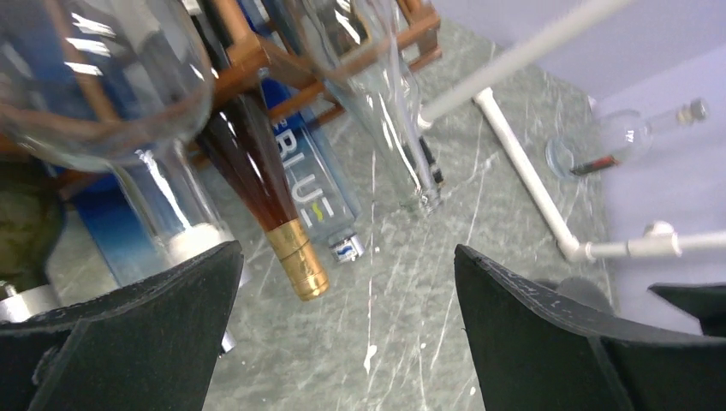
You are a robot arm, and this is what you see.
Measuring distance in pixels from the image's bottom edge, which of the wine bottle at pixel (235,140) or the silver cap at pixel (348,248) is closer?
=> The silver cap
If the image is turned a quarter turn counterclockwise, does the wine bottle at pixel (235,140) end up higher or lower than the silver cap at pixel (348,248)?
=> Lower
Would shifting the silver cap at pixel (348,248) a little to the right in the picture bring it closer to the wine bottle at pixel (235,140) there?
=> No
